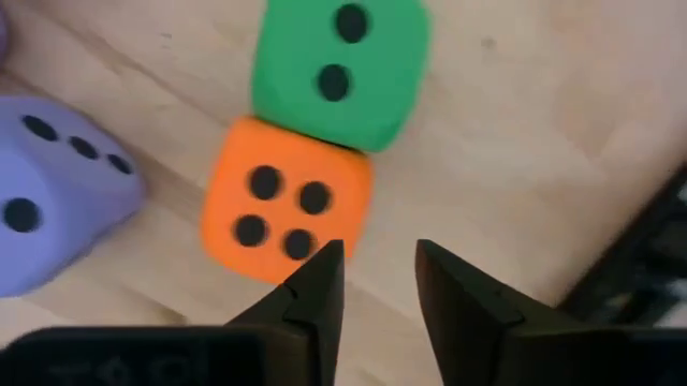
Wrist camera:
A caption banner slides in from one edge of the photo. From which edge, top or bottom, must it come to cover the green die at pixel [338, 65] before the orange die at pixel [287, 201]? top
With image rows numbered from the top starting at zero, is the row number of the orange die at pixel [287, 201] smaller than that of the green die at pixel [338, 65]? no
